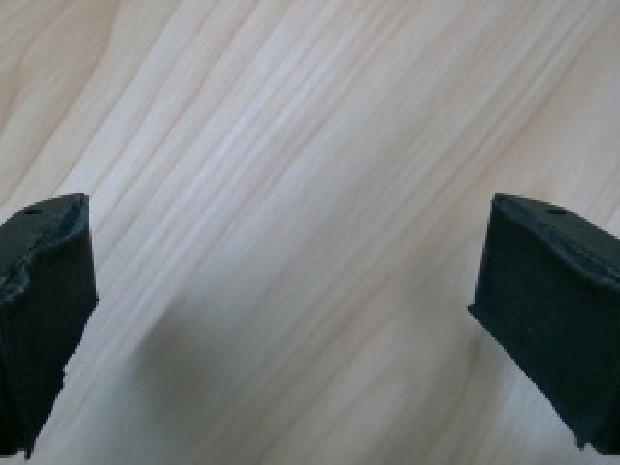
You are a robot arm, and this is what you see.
- camera depth of the point at (184, 160): 130 millimeters.
- measured depth of the point at (324, 451): 106 millimeters.
- camera depth of the point at (126, 203): 126 millimeters.
